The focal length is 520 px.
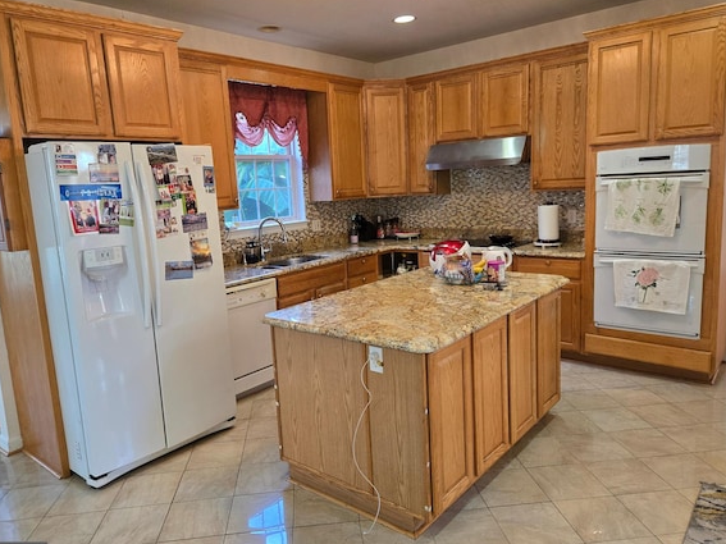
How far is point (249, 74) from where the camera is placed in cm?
397

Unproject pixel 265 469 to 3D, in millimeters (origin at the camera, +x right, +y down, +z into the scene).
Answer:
(-522, 1057, 2816)

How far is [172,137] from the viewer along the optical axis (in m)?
3.11

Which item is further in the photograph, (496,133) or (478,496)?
(496,133)

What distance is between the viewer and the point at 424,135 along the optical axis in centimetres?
487

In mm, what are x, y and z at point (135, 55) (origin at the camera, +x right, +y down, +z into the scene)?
(-1268, -1204, 2894)

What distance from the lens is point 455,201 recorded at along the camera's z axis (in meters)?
5.13

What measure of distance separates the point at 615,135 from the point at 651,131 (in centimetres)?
22

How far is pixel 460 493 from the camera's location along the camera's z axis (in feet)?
7.51

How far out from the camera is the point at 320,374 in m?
2.37

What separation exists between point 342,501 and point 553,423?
4.65 ft

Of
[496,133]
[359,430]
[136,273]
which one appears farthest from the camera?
[496,133]

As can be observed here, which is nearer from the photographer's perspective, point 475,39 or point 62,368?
point 62,368

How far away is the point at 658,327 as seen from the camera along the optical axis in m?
3.63

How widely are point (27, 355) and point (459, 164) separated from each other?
3.46 meters

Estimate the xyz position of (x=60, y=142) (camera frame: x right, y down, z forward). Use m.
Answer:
(-1.42, -0.61, 2.44)

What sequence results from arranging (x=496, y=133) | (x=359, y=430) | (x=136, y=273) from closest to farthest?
(x=359, y=430) → (x=136, y=273) → (x=496, y=133)

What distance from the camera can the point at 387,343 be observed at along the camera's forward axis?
202 centimetres

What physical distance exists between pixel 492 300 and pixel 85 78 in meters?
2.36

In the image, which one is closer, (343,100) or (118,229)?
(118,229)

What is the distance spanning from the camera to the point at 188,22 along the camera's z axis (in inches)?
148

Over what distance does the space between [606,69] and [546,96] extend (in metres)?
0.58

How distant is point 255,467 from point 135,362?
85 centimetres
